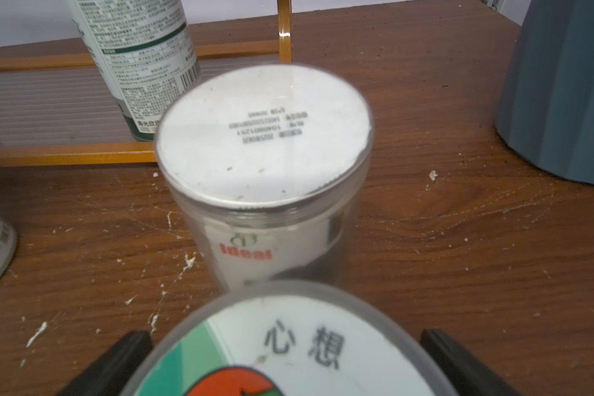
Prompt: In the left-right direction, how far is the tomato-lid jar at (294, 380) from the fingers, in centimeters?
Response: 0.5 centimeters right

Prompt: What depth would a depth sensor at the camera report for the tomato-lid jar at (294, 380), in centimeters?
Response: around 6.7 centimeters

